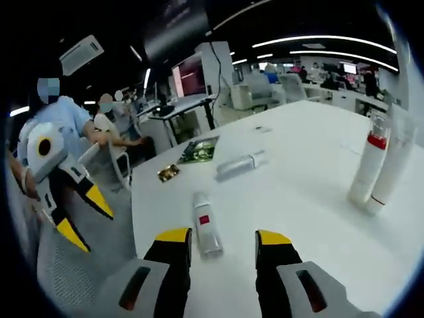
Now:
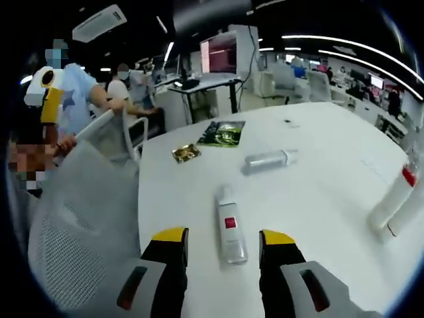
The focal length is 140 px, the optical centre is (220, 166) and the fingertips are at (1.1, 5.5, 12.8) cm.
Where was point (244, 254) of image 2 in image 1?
[218, 243]
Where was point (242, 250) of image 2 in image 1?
[216, 240]
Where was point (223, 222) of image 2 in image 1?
[198, 220]
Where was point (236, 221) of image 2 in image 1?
[210, 218]
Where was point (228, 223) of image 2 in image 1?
[203, 220]
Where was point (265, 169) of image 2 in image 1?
[237, 174]
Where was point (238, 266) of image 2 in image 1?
[214, 255]
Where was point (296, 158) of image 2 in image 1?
[265, 158]
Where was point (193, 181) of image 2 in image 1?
[176, 194]
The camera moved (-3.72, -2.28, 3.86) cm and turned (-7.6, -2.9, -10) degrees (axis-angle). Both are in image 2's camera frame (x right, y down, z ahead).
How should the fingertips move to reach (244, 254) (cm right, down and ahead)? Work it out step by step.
Match in image 1: (218, 243)
Lens distortion: too large to triangulate
Depth ≈ 13.5 cm
Right of the camera ≈ 2.7 cm
Down from the camera ≈ 10.0 cm
Offset = (right, down, depth) - fingertips = (2.7, 10.0, 13.5) - (1.1, 5.5, 12.8) = (1.6, 4.5, 0.7) cm
Between the fingers? no
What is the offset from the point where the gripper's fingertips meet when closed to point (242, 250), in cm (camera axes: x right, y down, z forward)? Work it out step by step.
Match in image 1: (216, 240)
Lens distortion: too large to triangulate
Depth ≈ 13.8 cm
Right of the camera ≈ 2.5 cm
Down from the camera ≈ 9.6 cm
Offset = (right, down, depth) - fingertips = (2.5, 9.6, 13.8) - (1.1, 5.5, 12.8) = (1.4, 4.1, 1.0) cm
Between the fingers? no
